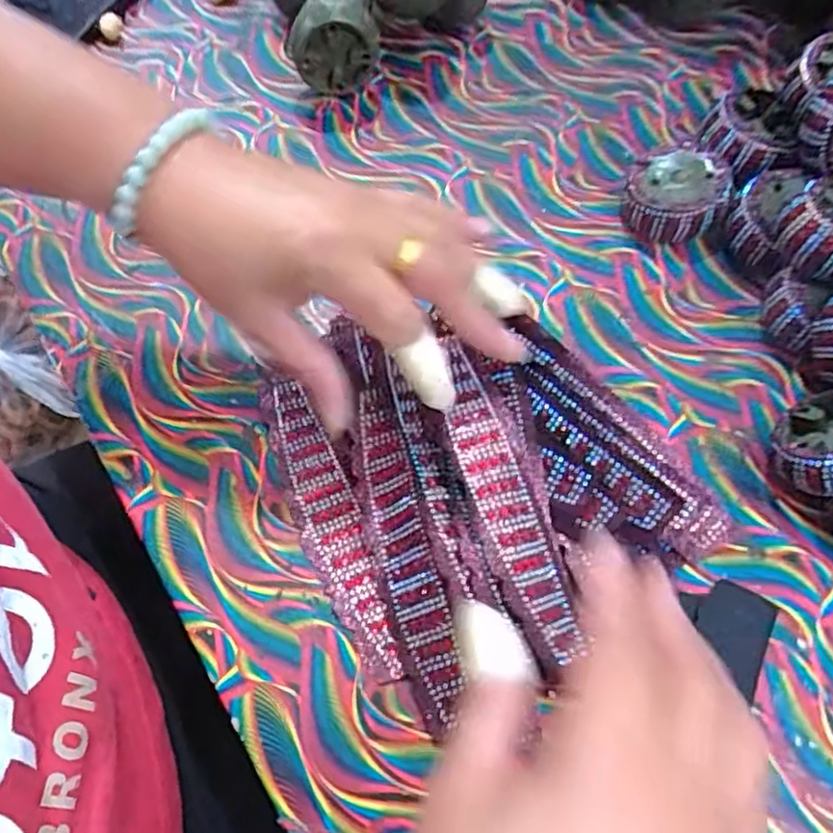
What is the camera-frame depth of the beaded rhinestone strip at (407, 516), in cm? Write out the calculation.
Opposite edges: (361, 342), (445, 729)
True size across the view ≈ 17.7 cm
Size in the image = √((445 - 361)² + (729 - 342)²) = 396 px
Focal length ≈ 680 px
Distance from the camera = focal length · true size / size in the image = 680 · 17.7 / 396 = 30.4 cm
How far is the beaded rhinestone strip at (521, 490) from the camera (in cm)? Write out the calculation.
Opposite edges: (458, 342), (549, 680)
True size across the view ≈ 15.2 cm
Size in the image = √((549 - 458)² + (680 - 342)²) = 350 px
Distance from the camera = focal length · true size / size in the image = 680 · 15.2 / 350 = 29.5 cm
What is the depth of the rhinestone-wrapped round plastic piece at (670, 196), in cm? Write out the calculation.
Opposite edges: (623, 196), (729, 196)
True size across the view ≈ 5.9 cm
Size in the image = 729 - 623 = 106 px
Distance from the camera = focal length · true size / size in the image = 680 · 5.9 / 106 = 37.8 cm
